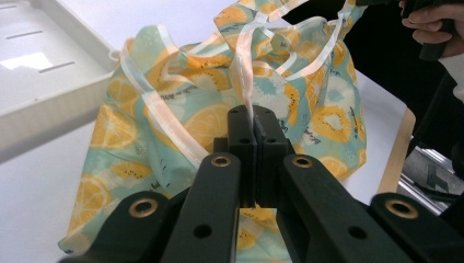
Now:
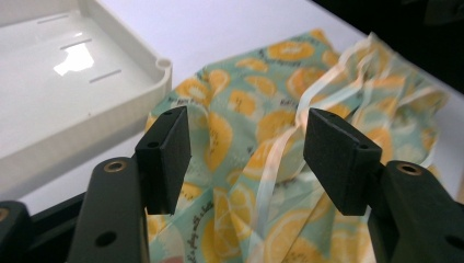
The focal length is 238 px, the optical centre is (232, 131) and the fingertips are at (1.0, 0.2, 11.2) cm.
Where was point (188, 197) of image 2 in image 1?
[138, 176]
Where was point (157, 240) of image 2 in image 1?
[101, 213]
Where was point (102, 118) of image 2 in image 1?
[50, 103]
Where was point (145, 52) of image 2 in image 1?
[98, 44]
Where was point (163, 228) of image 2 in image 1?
[109, 203]
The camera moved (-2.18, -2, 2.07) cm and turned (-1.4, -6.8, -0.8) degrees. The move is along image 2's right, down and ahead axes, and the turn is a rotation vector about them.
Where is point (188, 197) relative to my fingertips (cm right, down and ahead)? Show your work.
In image 1: (138, 176)
Lens distortion: small
Corrected for the turn = (138, 176) rotated by (1.4, 6.8, 0.8) degrees = (169, 167)
Disparity in y = 167 - 197 = -30 px
Pixels from centre = 167 - 131 = 36 px
Depth = (focal length · move down - pixels from centre · move ahead) / disparity = (238 · (-2) - 36 · 2.07) / (-30) = (-476 - 74.52) / (-30) = -550.52 / (-30) = 18.4 cm
Right of the camera = (x - centre x) · depth / focal length = (188 - 232) · 18.4 / 238 = -3.4 cm
Down from the camera = (y - centre y) · depth / focal length = (197 - 131) · 18.4 / 238 = 5.1 cm
From the fingertips = (right, down, depth) - fingertips = (-3.4, 5.1, 18.4) - (1.0, 0.2, 11.2) = (-4.4, 4.9, 7.2) cm
Would the fingertips close on that exact spot? no
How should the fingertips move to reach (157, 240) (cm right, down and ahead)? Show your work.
In image 1: (101, 213)
Lens distortion: small
Corrected for the turn = (101, 213) rotated by (1.4, 6.8, 0.8) degrees = (136, 201)
Disparity in y = 201 - 240 = -39 px
Pixels from centre = 201 - 131 = 70 px
Depth = (focal length · move down - pixels from centre · move ahead) / disparity = (238 · (-2) - 70 · 2.07) / (-39) = (-476 - 144.9) / (-39) = -620.9 / (-39) = 15.9 cm
Right of the camera = (x - centre x) · depth / focal length = (157 - 232) · 15.9 / 238 = -5.0 cm
Down from the camera = (y - centre y) · depth / focal length = (240 - 131) · 15.9 / 238 = 7.3 cm
From the fingertips = (right, down, depth) - fingertips = (-5.0, 7.3, 15.9) - (1.0, 0.2, 11.2) = (-6.0, 7.1, 4.7) cm
Would the fingertips close on that exact spot? no
